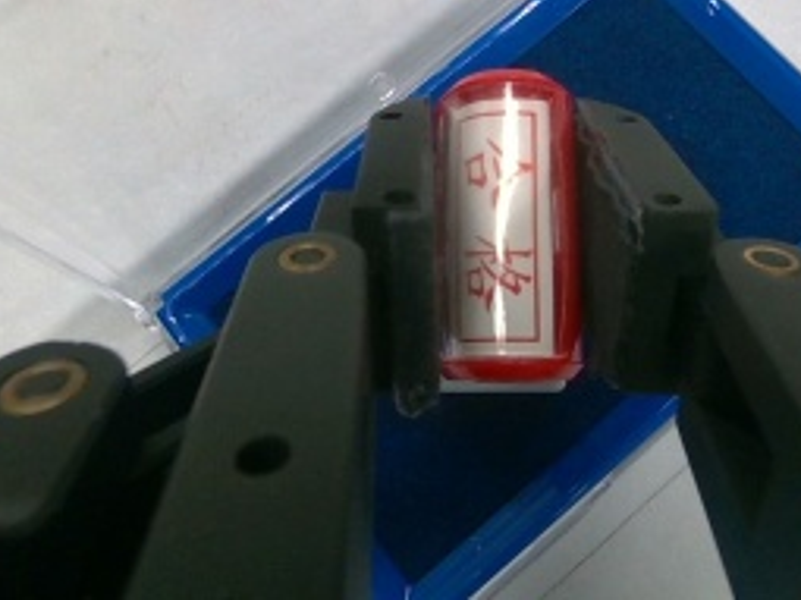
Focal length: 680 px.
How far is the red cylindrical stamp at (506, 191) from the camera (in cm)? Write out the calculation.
Physical size: about 4.8 cm
Edge pixels: (503, 70), (513, 381)
Size in pixels = sqrt((513 - 503)^2 + (381 - 70)^2) = 311 px
Depth = focal length * physical size / size in pixels = 680 * 4.8 / 311 = 10.5 cm
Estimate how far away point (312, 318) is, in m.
0.070
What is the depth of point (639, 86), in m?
0.142
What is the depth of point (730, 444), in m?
0.075
